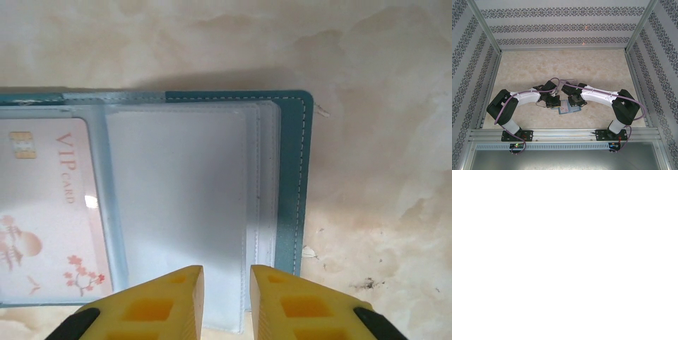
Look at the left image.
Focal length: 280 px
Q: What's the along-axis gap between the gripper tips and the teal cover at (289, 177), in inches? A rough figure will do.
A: 2 inches
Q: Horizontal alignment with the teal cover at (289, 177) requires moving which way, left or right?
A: Right
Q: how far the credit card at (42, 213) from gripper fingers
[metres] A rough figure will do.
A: 0.09 metres
